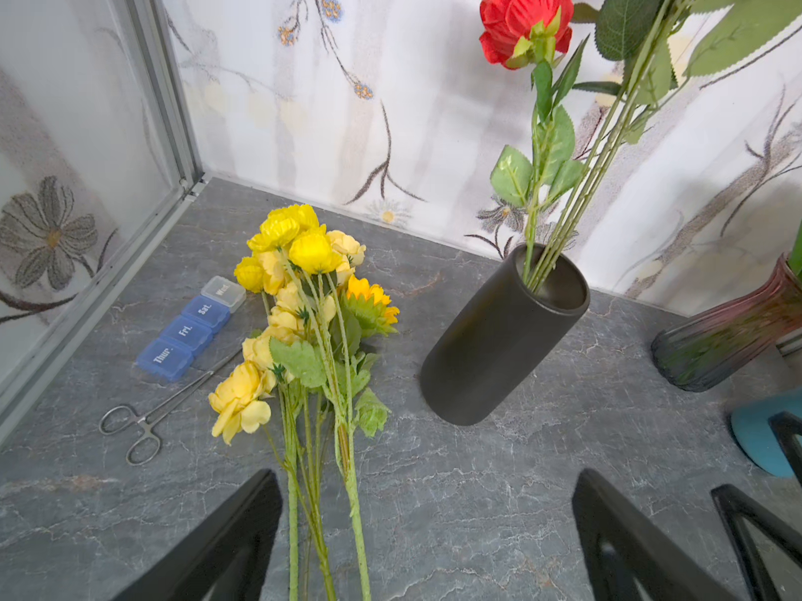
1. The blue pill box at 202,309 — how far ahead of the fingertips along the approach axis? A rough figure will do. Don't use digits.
Ten inches.
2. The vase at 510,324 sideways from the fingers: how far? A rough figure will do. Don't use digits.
Three inches right.
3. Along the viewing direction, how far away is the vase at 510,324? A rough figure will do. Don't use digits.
Eleven inches.
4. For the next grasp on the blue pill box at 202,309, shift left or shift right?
Left.
